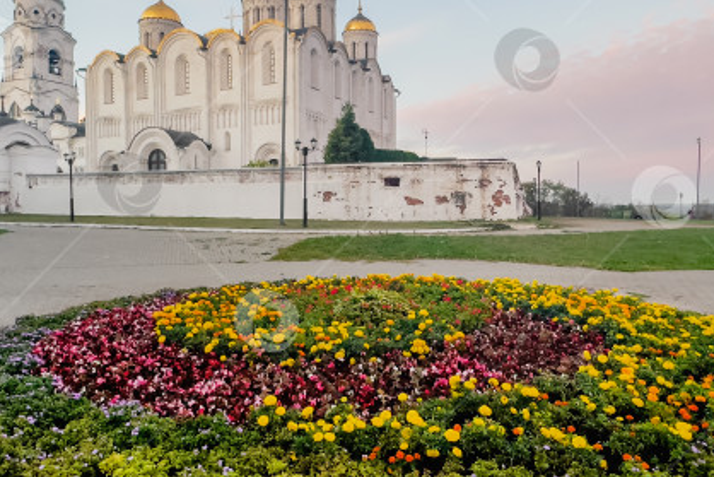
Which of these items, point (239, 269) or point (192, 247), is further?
point (192, 247)

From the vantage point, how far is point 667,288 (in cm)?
1145

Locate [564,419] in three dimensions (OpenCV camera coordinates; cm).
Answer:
(153, 132, 419)

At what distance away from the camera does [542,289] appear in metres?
8.59

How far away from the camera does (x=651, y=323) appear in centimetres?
649

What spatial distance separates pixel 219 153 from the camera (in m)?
45.9

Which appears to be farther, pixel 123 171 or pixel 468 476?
pixel 123 171

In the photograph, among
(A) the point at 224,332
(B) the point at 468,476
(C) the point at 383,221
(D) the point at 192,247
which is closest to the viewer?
(B) the point at 468,476

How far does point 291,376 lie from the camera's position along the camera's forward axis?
5.06 meters

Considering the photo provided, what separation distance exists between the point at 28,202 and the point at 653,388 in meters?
47.8

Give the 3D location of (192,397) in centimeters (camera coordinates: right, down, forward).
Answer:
(-140, 134, 487)

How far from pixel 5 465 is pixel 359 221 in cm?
2958

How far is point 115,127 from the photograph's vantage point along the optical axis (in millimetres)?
49802

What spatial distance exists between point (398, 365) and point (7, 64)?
5931 centimetres

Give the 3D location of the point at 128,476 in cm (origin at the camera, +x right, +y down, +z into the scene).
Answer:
(-136, 141, 346)

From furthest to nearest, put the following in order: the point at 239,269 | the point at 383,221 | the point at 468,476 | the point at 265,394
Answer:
the point at 383,221
the point at 239,269
the point at 265,394
the point at 468,476

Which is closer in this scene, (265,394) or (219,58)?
(265,394)

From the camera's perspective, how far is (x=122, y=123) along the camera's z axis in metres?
49.5

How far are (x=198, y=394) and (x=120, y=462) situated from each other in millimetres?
1222

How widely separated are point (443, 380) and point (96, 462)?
269cm

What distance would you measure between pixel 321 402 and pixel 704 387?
10.2 ft

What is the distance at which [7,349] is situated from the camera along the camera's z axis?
651cm

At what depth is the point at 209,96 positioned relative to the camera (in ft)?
151
